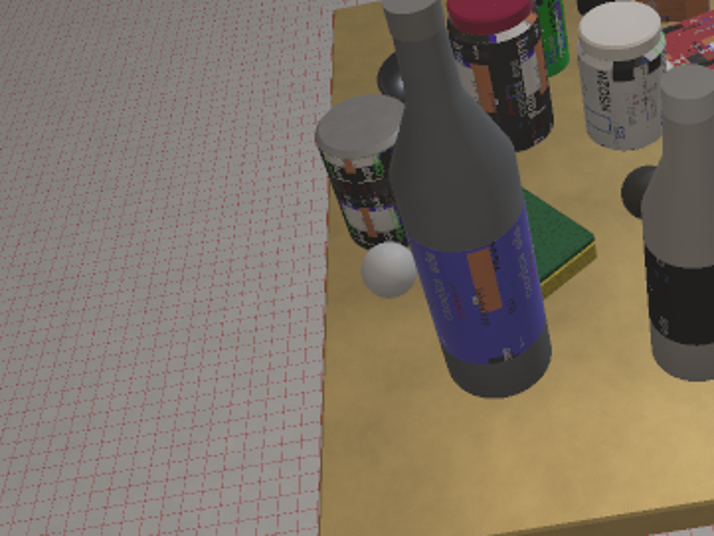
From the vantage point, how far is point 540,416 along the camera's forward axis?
2.216ft

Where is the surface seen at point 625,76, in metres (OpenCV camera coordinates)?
(0.209, -0.149, 0.762)

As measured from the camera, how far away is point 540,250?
741 mm

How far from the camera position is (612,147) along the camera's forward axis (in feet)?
2.695

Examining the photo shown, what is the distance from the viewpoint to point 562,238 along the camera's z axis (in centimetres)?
74.3

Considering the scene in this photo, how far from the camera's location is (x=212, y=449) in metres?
1.903

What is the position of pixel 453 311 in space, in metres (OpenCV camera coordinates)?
(0.061, 0.027, 0.634)

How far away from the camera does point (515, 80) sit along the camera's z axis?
79.7 centimetres

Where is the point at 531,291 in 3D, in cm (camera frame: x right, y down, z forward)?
(11.1, 1.5, 63.9)

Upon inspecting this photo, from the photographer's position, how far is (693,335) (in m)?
0.625

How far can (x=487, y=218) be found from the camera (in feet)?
1.880

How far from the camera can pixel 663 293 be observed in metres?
0.611
